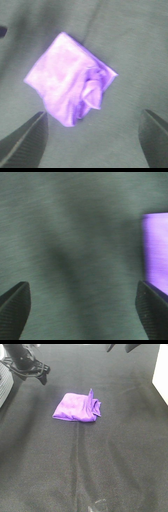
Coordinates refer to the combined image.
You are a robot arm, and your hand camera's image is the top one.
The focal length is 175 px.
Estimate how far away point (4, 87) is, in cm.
41.3
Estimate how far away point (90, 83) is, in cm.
35.2
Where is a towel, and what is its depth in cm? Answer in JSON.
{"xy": [71, 80], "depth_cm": 36.3}
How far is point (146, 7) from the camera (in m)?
0.367
